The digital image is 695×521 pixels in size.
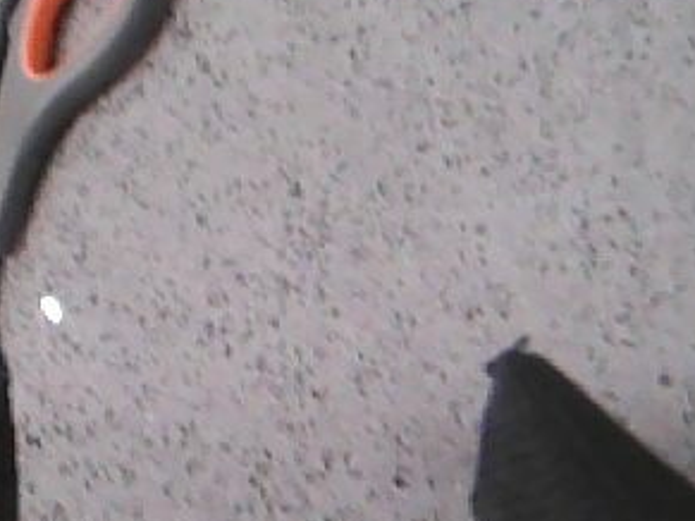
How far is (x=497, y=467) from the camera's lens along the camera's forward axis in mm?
112

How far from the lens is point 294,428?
253 mm

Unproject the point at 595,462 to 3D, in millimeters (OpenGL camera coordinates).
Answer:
(19, -15, -94)

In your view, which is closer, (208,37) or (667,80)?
(667,80)

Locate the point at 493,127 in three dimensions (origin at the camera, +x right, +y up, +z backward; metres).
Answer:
(0.033, 0.030, -0.263)

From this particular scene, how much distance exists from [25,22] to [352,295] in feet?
0.404

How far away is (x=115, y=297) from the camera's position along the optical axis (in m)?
0.279

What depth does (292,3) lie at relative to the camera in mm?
295

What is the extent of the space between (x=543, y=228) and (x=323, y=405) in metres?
0.059

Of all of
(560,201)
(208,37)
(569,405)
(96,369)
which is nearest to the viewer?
(569,405)

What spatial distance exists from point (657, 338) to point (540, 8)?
0.082m

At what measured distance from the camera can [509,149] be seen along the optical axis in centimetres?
26.0

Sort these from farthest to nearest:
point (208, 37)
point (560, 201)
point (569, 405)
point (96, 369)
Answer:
point (208, 37)
point (96, 369)
point (560, 201)
point (569, 405)

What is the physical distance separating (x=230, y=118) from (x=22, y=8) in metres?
0.071

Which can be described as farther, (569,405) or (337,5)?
(337,5)

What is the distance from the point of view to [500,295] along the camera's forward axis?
24.9 cm

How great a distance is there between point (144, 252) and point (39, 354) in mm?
35

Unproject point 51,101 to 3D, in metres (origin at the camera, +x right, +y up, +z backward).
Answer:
(-0.076, 0.041, -0.295)

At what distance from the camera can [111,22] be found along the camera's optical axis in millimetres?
295

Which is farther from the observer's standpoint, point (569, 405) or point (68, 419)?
point (68, 419)

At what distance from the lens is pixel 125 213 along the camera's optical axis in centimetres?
28.8

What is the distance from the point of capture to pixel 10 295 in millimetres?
290

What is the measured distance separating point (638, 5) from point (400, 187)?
2.63 inches
